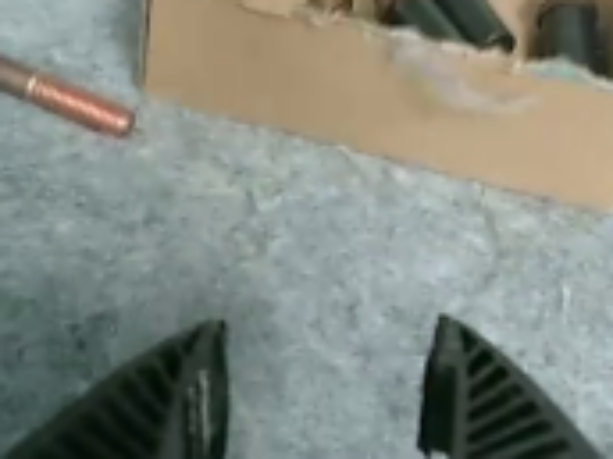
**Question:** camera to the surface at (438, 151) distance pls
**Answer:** 25.2 cm

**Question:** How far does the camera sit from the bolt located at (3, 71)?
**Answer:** 23.7 cm

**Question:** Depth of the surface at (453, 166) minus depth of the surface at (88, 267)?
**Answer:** 4.2 cm

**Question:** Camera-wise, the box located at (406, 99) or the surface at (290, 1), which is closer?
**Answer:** the box located at (406, 99)

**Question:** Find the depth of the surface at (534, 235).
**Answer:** 25.4 cm

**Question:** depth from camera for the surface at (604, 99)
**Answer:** 22.7 cm

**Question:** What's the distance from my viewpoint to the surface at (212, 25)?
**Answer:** 22.6 cm

